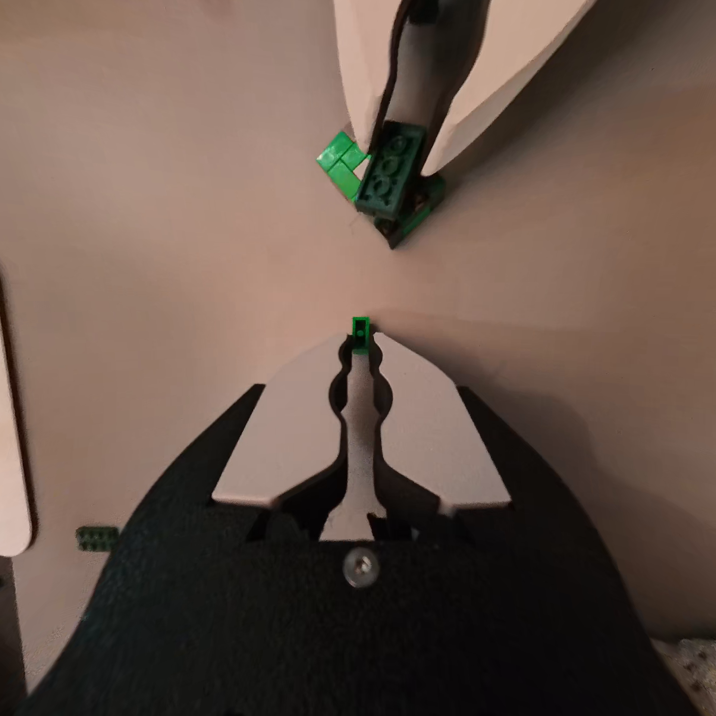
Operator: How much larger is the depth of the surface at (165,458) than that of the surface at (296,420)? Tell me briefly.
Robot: Close to 10 centimetres.
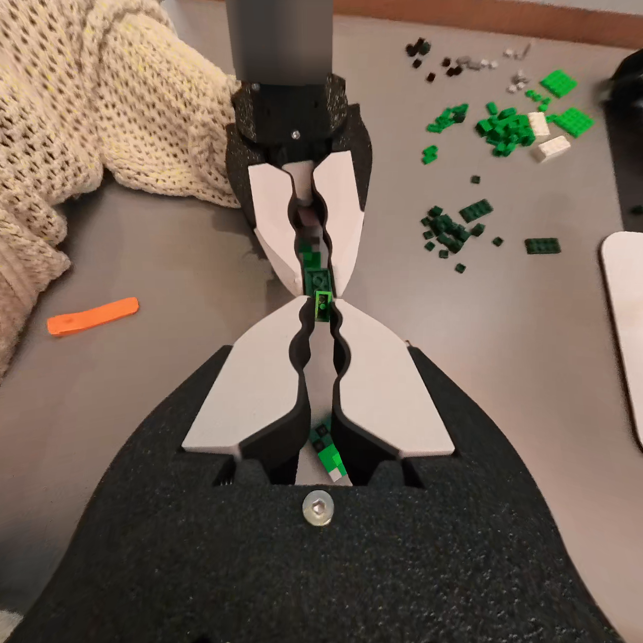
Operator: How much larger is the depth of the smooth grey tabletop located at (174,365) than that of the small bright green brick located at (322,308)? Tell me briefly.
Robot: Close to 9 centimetres.
